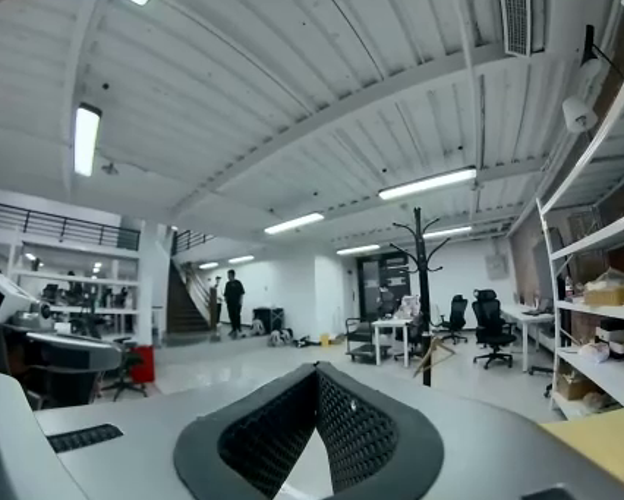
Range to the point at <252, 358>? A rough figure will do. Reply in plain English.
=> That's 4.3m.
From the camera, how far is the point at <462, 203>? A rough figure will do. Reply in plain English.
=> Looks like 3.9m.
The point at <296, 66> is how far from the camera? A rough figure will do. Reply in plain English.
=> 1.4m, roughly.
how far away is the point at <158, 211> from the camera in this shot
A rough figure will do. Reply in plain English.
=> The point at <158, 211> sits about 3.7m away.
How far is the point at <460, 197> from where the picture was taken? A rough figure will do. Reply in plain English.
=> It's 3.6m away.
